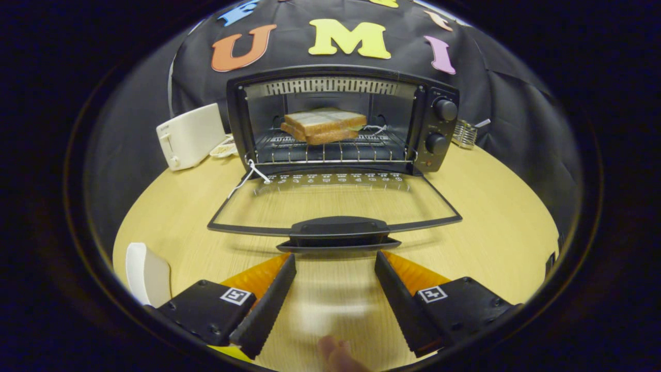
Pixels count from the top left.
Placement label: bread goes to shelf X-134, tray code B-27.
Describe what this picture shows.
A gripper with two jaws faces an open black toaster oven with bread inside, with a white appliance off to the left and colourful letters on a dark cloth behind.
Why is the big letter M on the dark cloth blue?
The letter M is actually yellow, not blue.
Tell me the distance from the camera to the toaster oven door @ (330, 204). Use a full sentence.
Along the camera's viewing axis, the toaster oven door @ (330, 204) is 224 mm out.
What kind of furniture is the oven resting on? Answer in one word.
Table
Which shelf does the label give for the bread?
The label gives shelf X-134 for the bread.
